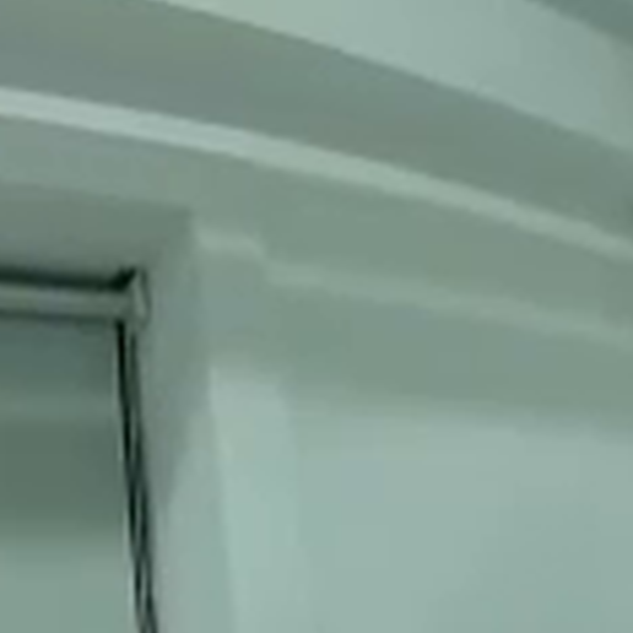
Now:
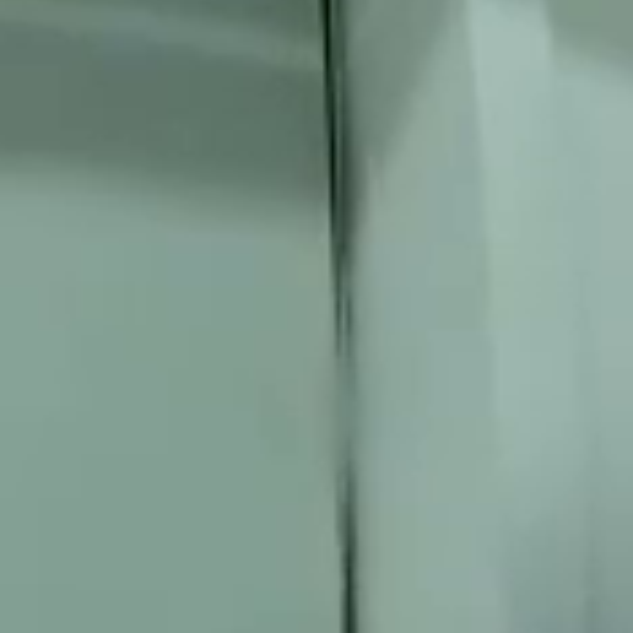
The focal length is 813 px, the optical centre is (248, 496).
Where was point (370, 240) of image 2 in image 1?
[162, 560]
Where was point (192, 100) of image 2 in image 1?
[12, 459]
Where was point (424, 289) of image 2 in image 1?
[197, 609]
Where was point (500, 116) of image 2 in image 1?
[241, 476]
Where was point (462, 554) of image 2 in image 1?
out of view
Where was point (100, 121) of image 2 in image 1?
out of view
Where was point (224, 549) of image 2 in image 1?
out of view
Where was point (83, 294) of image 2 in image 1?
out of view
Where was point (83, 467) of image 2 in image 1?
out of view
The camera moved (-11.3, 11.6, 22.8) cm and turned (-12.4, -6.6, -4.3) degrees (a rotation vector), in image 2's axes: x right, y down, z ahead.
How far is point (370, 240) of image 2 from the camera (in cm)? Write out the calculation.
Same point in image 1: (162, 560)
Lens distortion: too large to triangulate
Depth by eye ≈ 80.0 cm
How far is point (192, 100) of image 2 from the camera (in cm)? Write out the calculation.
Same point in image 1: (12, 459)
Lens distortion: too large to triangulate
Depth by eye ≈ 76.8 cm
